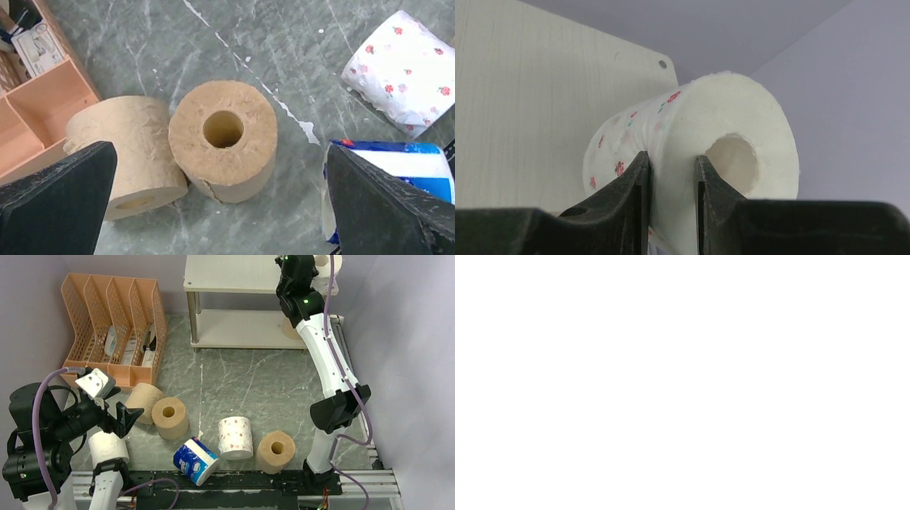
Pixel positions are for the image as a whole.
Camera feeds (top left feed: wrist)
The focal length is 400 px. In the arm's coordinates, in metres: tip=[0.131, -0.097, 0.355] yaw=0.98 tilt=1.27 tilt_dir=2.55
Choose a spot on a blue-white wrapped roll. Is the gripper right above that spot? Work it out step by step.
Blue-white wrapped roll: pixel (401, 163)
Going straight down, the gripper lands at: (244, 236)
Error right in the image ~ 0.153 m
Error up in the image ~ 0.059 m
Image right, in the arm's axes = (cos(yaw), sin(yaw)) = (cos(0.98), sin(0.98)) = (0.557, 0.830)
Image up, in the arm's axes = (-sin(yaw), cos(yaw)) = (-0.830, 0.557)
Move = error right * image right + error up * image up = 0.153 * (0.557, 0.830) + 0.059 * (-0.830, 0.557) = (0.036, 0.160) m
New position = tip + move = (0.131, -0.097) + (0.036, 0.160) = (0.167, 0.063) m
Length of the move = sqrt(0.036**2 + 0.160**2) = 0.164 m
Lined up (within 0.02 m)? 0.164 >= 0.02, so no
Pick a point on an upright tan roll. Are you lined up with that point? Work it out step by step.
Upright tan roll: pixel (221, 136)
Going straight down, the gripper lands at: (244, 236)
Error right in the image ~ -0.024 m
Error up in the image ~ 0.100 m
Image right, in the arm's axes = (cos(yaw), sin(yaw)) = (cos(0.98), sin(0.98)) = (0.557, 0.830)
Image up, in the arm's axes = (-sin(yaw), cos(yaw)) = (-0.830, 0.557)
Move = error right * image right + error up * image up = -0.024 * (0.557, 0.830) + 0.100 * (-0.830, 0.557) = (-0.096, 0.036) m
New position = tip + move = (0.131, -0.097) + (-0.096, 0.036) = (0.035, -0.061) m
Length of the move = sqrt((-0.096)**2 + 0.036**2) = 0.103 m
Lined up (within 0.02 m)? 0.103 >= 0.02, so no
